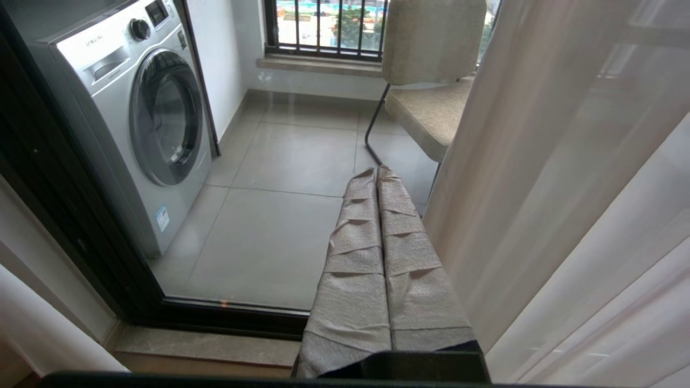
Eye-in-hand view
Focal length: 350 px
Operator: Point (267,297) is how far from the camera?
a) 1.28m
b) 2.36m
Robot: a) 1.28m
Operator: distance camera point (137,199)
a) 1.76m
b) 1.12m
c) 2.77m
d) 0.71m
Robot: b) 1.12m
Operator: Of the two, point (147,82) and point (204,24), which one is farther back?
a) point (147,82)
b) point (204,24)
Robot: b) point (204,24)
